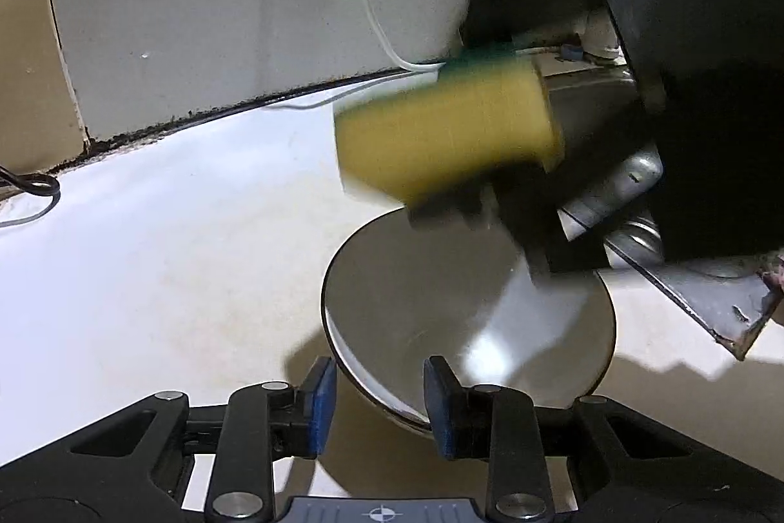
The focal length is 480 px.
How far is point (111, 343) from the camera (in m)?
0.233
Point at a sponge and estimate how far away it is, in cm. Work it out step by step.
Pixel: (413, 142)
Opposite edges: (431, 84), (459, 182)
Span in pixels = sqrt((459 - 431)**2 + (182 - 84)**2) = 102 px
Actual span ~ 3.2 cm
Depth = focal length * actual span / span in pixels = 480 * 3.2 / 102 = 15.1 cm
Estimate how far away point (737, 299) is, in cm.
26.0
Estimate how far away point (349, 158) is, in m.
0.156
